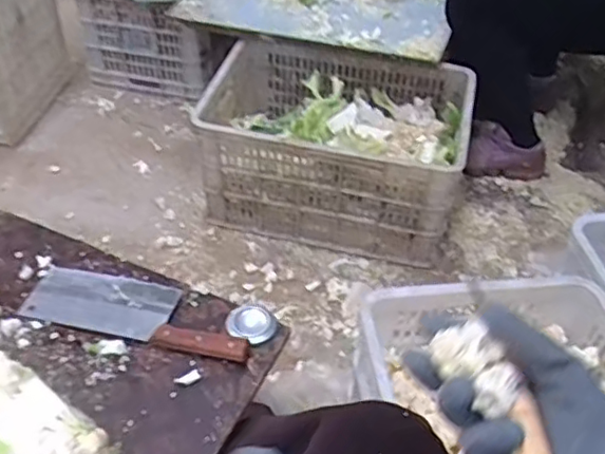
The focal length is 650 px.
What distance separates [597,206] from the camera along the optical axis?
164.0 centimetres

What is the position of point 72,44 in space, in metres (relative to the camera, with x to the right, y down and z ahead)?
(-0.661, -0.523, 1.862)

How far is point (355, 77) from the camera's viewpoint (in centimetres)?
153.9

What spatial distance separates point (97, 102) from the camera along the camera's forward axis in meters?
1.82

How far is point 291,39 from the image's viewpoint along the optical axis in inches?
57.21

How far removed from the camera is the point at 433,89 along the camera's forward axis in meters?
1.50

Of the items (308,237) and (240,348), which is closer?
(240,348)

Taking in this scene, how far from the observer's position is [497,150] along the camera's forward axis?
1632 mm

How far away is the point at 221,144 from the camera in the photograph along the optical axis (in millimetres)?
1295

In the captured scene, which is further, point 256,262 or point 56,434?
point 256,262

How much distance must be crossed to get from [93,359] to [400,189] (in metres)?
0.68

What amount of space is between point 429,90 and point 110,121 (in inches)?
33.44

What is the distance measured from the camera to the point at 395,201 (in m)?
1.29

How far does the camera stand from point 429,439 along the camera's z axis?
0.54 m

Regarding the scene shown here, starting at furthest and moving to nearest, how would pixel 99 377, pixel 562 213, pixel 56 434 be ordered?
pixel 562 213
pixel 99 377
pixel 56 434

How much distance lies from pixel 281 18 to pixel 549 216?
0.81 metres

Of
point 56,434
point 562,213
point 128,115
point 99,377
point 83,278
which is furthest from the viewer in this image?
point 128,115

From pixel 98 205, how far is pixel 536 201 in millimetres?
1068

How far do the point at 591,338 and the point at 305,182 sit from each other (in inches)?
23.65

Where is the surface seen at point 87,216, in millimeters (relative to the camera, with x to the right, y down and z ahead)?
(-489, -23, 1474)

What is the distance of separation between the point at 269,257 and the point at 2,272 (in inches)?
23.00

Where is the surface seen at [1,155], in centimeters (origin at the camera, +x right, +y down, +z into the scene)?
(-75.2, -17.8, 162.1)
